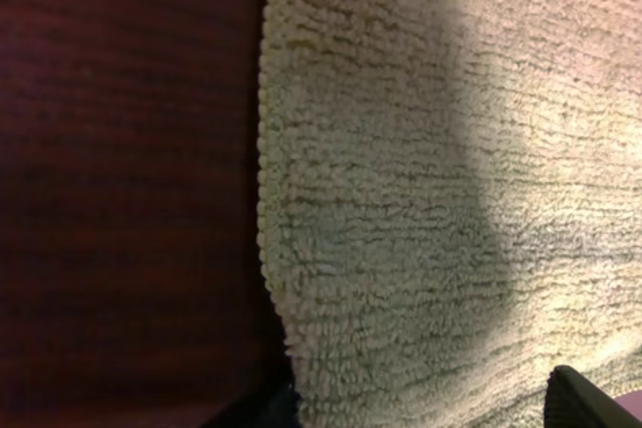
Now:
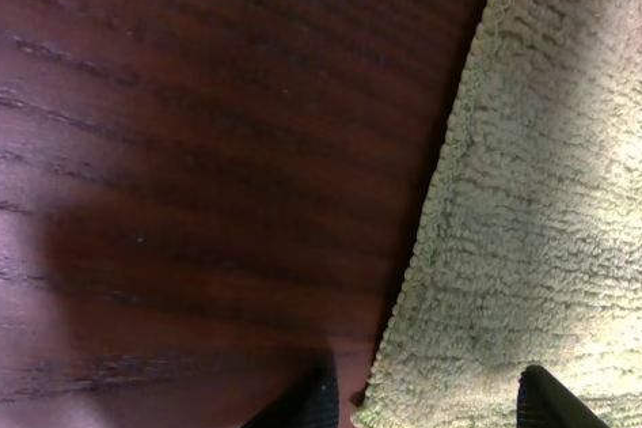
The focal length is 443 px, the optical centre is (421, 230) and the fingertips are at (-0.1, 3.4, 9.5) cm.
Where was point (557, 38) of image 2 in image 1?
[350, 38]
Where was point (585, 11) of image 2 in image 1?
[373, 5]
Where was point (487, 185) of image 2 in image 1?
[325, 200]
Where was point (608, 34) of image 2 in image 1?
[412, 23]
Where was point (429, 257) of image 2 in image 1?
[280, 291]
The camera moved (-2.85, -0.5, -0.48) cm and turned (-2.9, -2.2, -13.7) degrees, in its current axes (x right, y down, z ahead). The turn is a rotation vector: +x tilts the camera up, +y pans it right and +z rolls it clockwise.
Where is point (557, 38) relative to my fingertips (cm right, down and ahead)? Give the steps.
Match in image 1: (350, 38)
Lens distortion: small
Without the rotation = (350, 38) rotated by (2.9, 2.2, 13.7) degrees = (417, 2)
Shift in x = 417 - 557 = -140 px
Pixels from centre = 417 - 421 = -4 px
Depth = (focal length * move right - pixels from centre * move ahead) / shift = (443 * (-2.85) - (-4) * (-0.48)) / (-140) = (-1262.55 - 1.92) / (-140) = -1264.47 / (-140) = 9.0 cm
Right of the camera = (x - centre x) * depth / focal length = (557 - 421) * 9.0 / 443 = 2.8 cm
Down from the camera = (y - centre y) * depth / focal length = (38 - 230) * 9.0 / 443 = -3.9 cm
Offset = (right, down, depth) - fingertips = (2.8, -3.9, 9.0) - (-0.1, 3.4, 9.5) = (2.9, -7.3, -0.5) cm
Would closing now pinch that exact spot? no
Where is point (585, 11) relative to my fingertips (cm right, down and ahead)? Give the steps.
Match in image 1: (373, 5)
Lens distortion: small
Without the rotation = (373, 5) rotated by (2.9, 2.2, 13.7) degrees = (448, -27)
Shift in x = 448 - 585 = -137 px
Pixels from centre = 448 - 421 = 27 px
Depth = (focal length * move right - pixels from centre * move ahead) / shift = (443 * (-2.85) - 27 * (-0.48)) / (-137) = (-1262.55 - (-12.96)) / (-137) = -1249.59 / (-137) = 9.1 cm
Right of the camera = (x - centre x) * depth / focal length = (585 - 421) * 9.1 / 443 = 3.4 cm
Down from the camera = (y - centre y) * depth / focal length = (11 - 230) * 9.1 / 443 = -4.5 cm
Offset = (right, down, depth) - fingertips = (3.4, -4.5, 9.1) - (-0.1, 3.4, 9.5) = (3.5, -7.9, -0.4) cm
Would closing now pinch that exact spot? no
